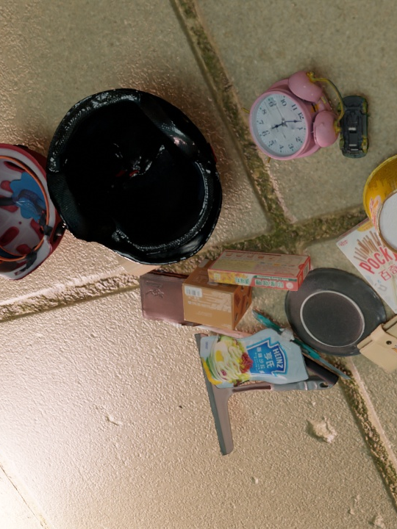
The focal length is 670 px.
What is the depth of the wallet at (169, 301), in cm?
125.2
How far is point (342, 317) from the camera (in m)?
1.141
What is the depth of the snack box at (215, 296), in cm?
116.8
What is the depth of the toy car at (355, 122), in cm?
97.4
